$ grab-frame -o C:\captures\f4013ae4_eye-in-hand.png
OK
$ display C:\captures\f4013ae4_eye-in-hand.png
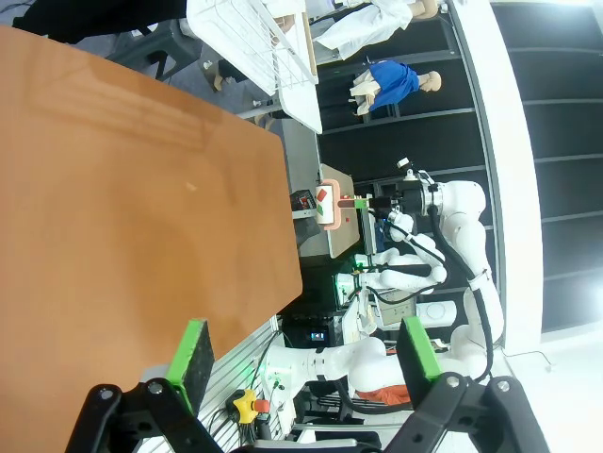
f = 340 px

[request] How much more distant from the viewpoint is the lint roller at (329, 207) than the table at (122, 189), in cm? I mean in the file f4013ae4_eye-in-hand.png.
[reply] 41.0
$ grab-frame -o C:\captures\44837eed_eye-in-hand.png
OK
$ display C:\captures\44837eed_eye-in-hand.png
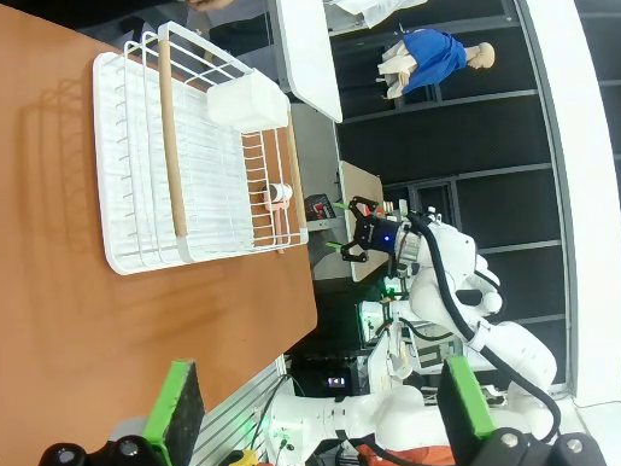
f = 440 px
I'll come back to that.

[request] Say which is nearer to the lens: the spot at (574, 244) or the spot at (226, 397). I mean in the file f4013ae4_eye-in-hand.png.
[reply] spot at (226, 397)
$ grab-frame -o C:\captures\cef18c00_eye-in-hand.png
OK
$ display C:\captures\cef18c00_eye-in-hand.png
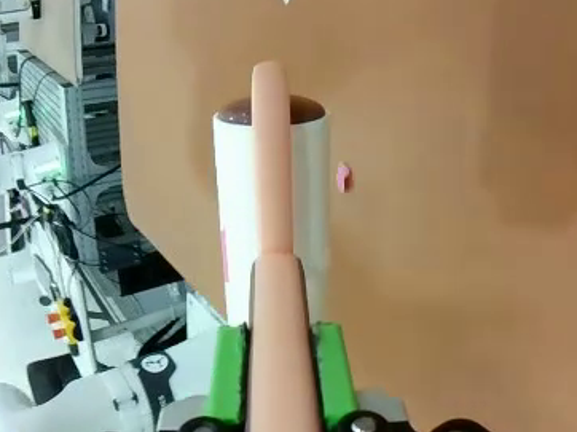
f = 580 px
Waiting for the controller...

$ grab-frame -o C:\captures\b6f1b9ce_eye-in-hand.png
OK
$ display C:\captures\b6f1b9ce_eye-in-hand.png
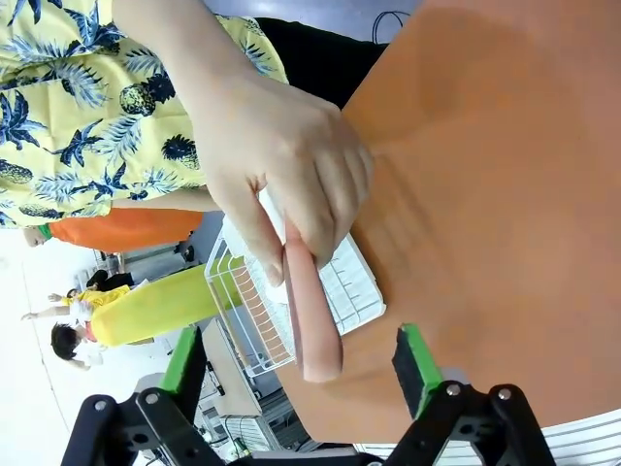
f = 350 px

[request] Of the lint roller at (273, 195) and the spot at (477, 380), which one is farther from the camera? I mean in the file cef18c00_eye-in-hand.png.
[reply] spot at (477, 380)
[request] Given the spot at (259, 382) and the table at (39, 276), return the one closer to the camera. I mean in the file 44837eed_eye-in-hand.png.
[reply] table at (39, 276)
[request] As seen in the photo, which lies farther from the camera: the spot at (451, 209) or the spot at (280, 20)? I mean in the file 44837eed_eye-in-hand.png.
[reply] spot at (451, 209)
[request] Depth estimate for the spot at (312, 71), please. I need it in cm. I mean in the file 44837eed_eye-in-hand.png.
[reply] 146.5
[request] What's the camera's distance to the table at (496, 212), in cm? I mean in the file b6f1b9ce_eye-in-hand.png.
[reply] 39.4
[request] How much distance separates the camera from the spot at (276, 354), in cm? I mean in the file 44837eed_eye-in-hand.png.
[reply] 97.3
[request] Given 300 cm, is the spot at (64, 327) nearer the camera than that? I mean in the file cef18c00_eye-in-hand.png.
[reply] yes
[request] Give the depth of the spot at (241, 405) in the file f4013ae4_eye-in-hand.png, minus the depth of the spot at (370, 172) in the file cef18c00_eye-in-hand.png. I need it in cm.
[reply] 44.8
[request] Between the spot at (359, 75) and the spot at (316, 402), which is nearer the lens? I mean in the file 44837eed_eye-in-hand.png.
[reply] spot at (316, 402)
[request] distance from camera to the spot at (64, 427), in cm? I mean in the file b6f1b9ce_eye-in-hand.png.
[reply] 319.1
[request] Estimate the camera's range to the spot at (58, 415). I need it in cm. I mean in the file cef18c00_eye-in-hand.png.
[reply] 66.8
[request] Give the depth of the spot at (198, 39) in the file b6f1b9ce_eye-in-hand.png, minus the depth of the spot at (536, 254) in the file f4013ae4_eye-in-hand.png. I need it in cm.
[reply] -281.0
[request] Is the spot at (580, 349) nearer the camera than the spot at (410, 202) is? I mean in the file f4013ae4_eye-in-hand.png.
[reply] no
